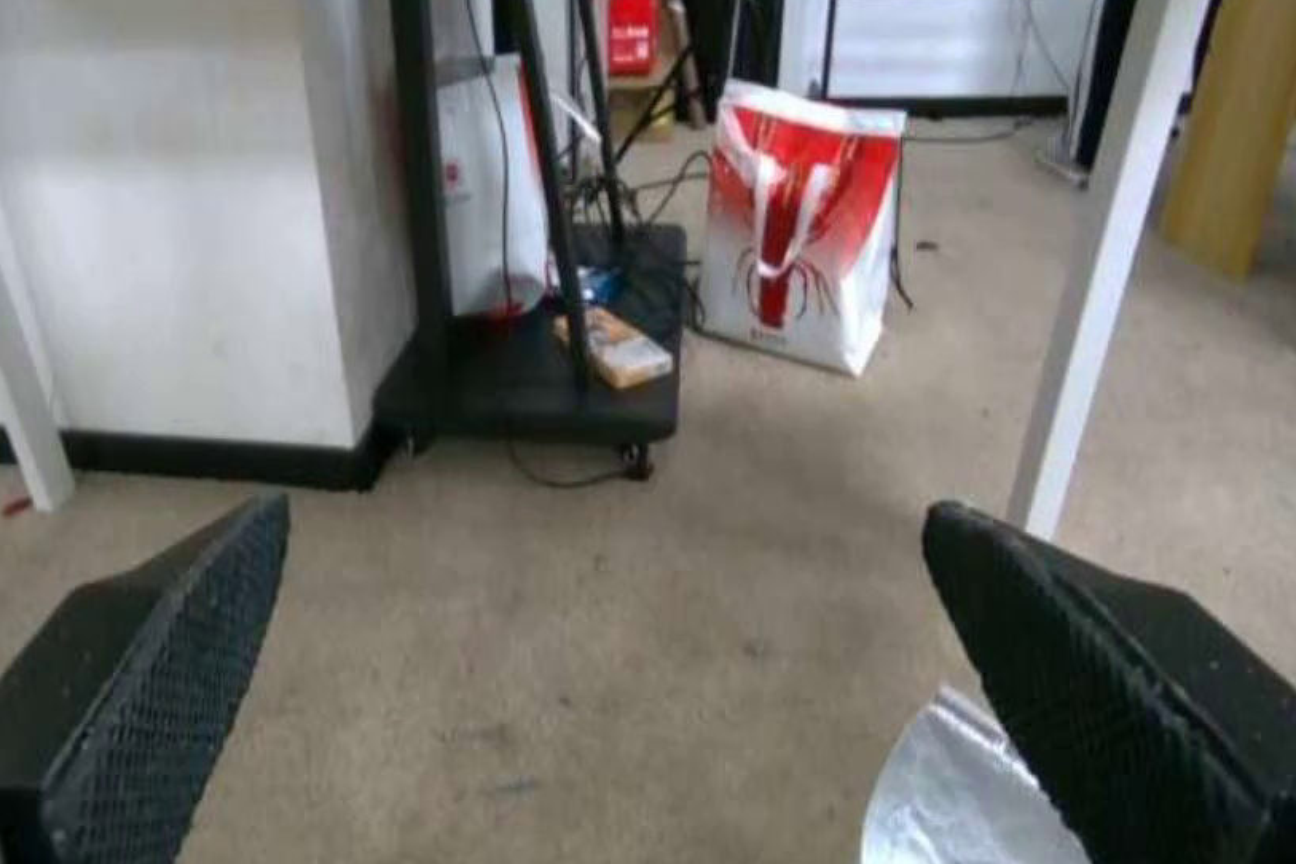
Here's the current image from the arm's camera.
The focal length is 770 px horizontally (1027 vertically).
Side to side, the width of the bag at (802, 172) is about 29.0 centimeters.
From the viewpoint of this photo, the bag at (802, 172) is 117.1 centimeters away.
